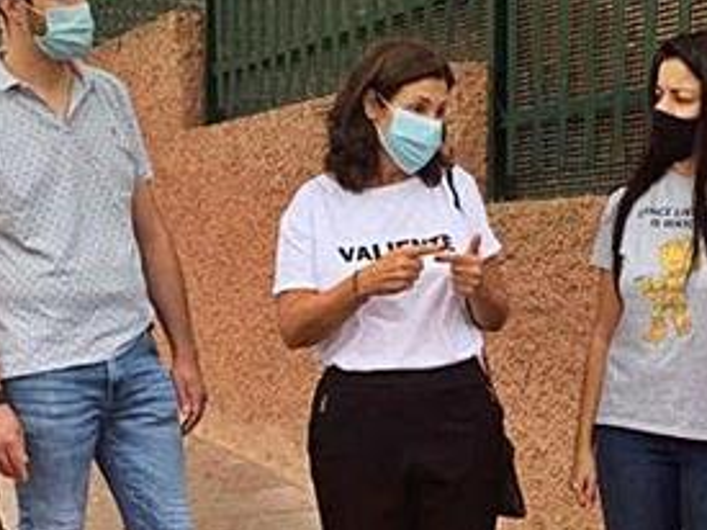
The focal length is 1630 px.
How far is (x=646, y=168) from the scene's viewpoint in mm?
3419

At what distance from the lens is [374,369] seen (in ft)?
11.2

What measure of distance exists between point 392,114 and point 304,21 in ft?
12.5

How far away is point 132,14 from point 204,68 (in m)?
1.10

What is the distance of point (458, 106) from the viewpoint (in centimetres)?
563

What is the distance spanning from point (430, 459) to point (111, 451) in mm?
872

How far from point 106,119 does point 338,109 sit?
0.69 meters

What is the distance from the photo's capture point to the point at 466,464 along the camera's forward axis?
3433 mm

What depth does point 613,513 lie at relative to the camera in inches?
136

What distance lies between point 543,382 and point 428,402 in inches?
72.9

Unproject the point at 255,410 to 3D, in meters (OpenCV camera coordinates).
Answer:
(-0.46, 0.70, 7.79)

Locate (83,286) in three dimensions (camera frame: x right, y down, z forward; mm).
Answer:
(-612, 52, 3741)

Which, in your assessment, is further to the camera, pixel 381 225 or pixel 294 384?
pixel 294 384

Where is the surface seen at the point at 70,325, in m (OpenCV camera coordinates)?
(-0.64, 0.14, 3.72)

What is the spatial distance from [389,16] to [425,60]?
2.94 m

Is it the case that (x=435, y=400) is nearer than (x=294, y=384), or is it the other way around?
(x=435, y=400)

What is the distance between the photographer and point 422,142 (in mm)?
3408

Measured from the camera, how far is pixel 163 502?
12.7ft

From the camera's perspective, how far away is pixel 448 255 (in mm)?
3361

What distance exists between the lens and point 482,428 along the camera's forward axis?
3461 mm
